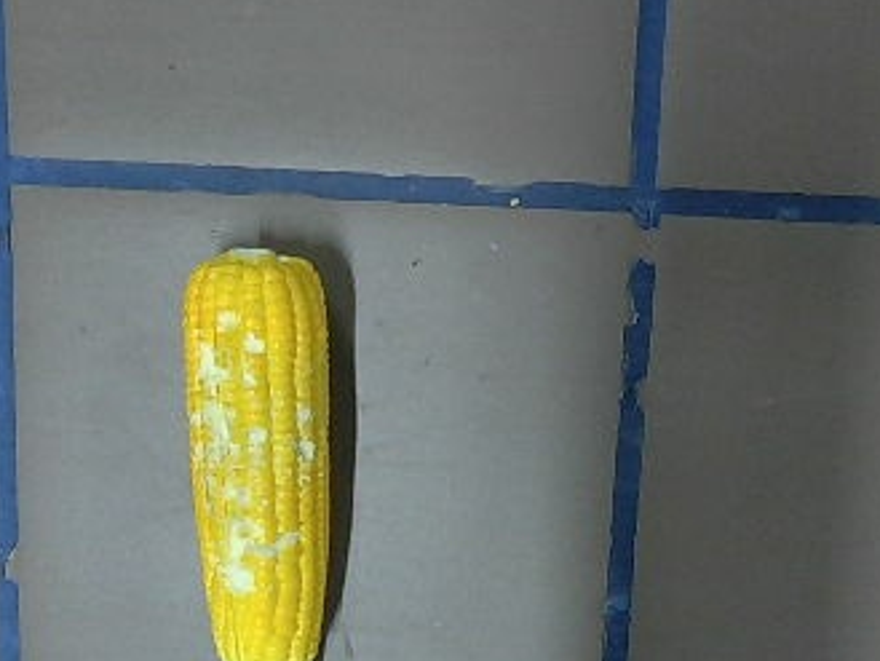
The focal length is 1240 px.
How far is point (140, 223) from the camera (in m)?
0.46
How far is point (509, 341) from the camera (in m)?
0.47
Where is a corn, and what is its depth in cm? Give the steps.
Location: (255, 330)
Endpoints: (192, 497), (326, 489)
Size in the image = √((326 - 192)² + (497 - 489)²) = 134 px
Physical size ≈ 4.6 cm
Distance from the camera = focal length · physical size / size in the image = 1240 · 4.6 / 134 = 42.6 cm
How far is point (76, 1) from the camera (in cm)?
44.6
